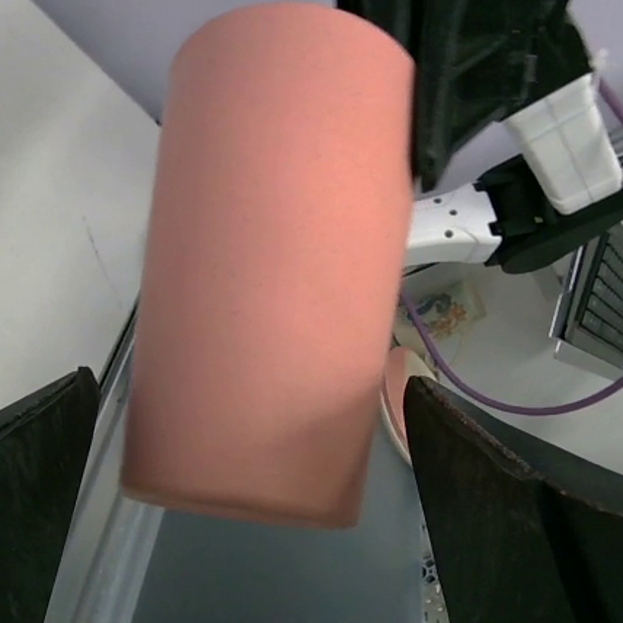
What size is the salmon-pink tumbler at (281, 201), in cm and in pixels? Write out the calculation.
Actual size: about 12.7 cm
Edges: (241, 517), (307, 4)
Apparent size = sqrt((307 - 241)^2 + (517 - 4)^2) = 517 px
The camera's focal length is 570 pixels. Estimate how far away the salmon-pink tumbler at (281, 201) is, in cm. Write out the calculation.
Distance from the camera = focal length * actual size / apparent size = 570 * 12.7 / 517 = 14.0 cm
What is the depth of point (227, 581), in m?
0.511
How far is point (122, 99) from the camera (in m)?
0.684
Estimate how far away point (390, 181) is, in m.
0.148
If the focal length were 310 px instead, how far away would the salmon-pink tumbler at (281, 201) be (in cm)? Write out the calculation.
Distance from the camera = focal length * actual size / apparent size = 310 * 12.7 / 517 = 7.6 cm
